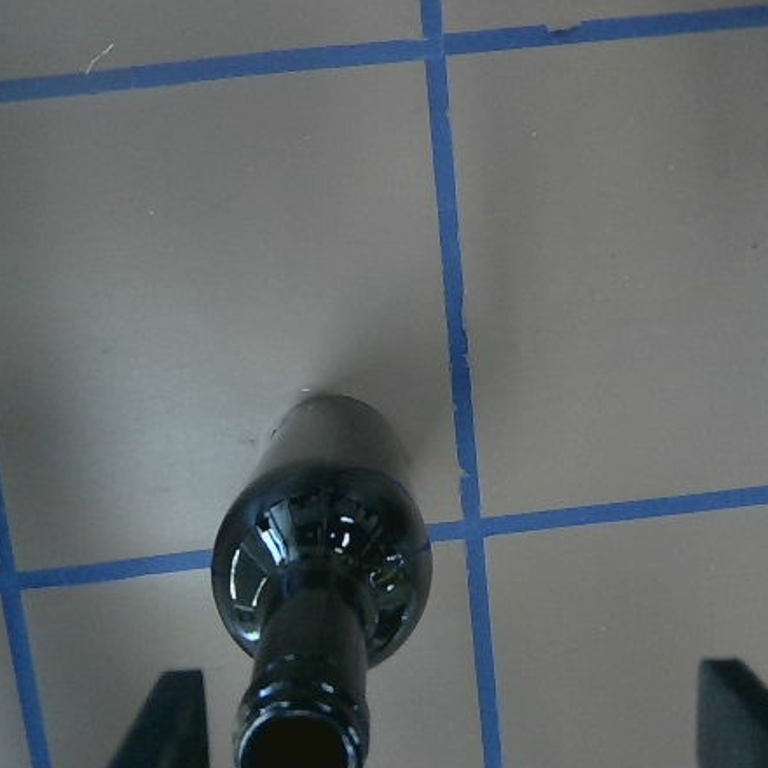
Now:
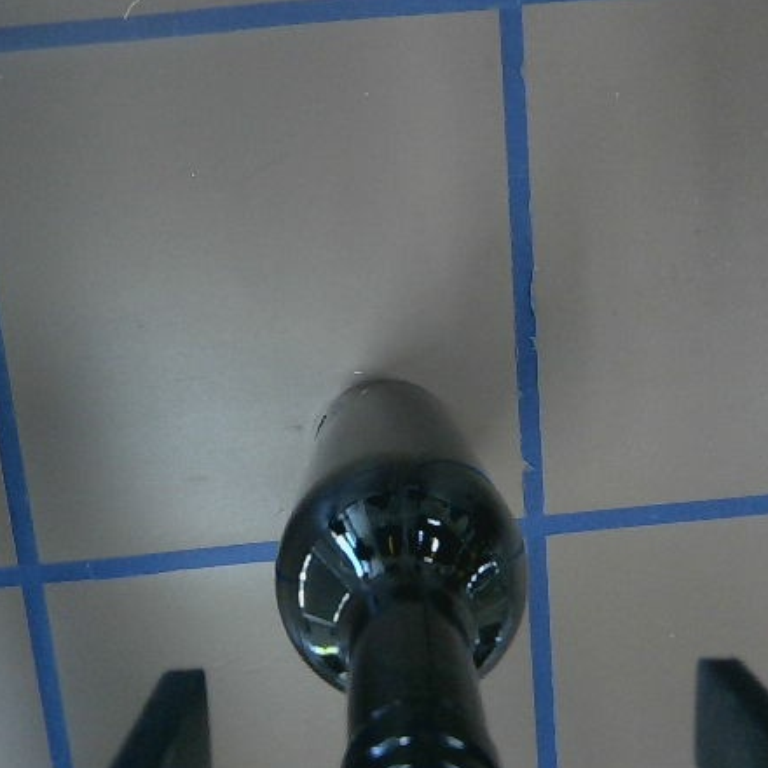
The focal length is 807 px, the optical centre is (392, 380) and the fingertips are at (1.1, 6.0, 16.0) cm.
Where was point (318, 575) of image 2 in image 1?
[245, 567]
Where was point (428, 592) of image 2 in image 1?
[334, 578]
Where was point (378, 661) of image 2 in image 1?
[282, 631]
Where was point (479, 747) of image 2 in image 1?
[348, 694]
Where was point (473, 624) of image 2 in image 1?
[373, 605]
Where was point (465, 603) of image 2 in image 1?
[367, 588]
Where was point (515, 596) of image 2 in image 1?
[418, 583]
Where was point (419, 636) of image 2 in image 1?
[320, 611]
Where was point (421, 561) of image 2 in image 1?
[331, 551]
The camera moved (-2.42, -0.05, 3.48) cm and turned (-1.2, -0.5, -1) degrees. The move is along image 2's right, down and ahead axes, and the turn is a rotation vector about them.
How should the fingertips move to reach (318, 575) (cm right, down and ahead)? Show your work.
Match in image 1: (245, 567)
Lens distortion: small
With the camera's turn undone = (245, 567) rotated by (1.2, 0.5, 1) degrees = (250, 546)
Shift in x = 250 - 318 = -68 px
Pixels from centre = 250 - 392 = -142 px
Depth = (focal length * move right - pixels from centre * move ahead) / shift = (807 * (-2.42) - (-142) * 3.48) / (-68) = (-1952.94 - (-494.16)) / (-68) = -1458.78 / (-68) = 21.5 cm
Right of the camera = (x - centre x) * depth / focal length = (318 - 392) * 21.5 / 807 = -2.0 cm
Down from the camera = (y - centre y) * depth / focal length = (575 - 380) * 21.5 / 807 = 5.2 cm
Offset = (right, down, depth) - fingertips = (-2.0, 5.2, 21.5) - (1.1, 6.0, 16.0) = (-3.1, -0.8, 5.5) cm
Between the fingers? no
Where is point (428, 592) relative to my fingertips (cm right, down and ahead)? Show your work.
Match in image 1: (334, 578)
Lens distortion: small
With the camera's turn undone = (334, 578) rotated by (1.2, 0.5, 1) degrees = (338, 559)
Shift in x = 338 - 428 = -90 px
Pixels from centre = 338 - 392 = -54 px
Depth = (focal length * move right - pixels from centre * move ahead) / shift = (807 * (-2.42) - (-54) * 3.48) / (-90) = (-1952.94 - (-187.92)) / (-90) = -1765.02 / (-90) = 19.6 cm
Right of the camera = (x - centre x) * depth / focal length = (428 - 392) * 19.6 / 807 = 0.9 cm
Down from the camera = (y - centre y) * depth / focal length = (592 - 380) * 19.6 / 807 = 5.1 cm
Offset = (right, down, depth) - fingertips = (0.9, 5.1, 19.6) - (1.1, 6.0, 16.0) = (-0.2, -0.9, 3.6) cm
Between the fingers? no
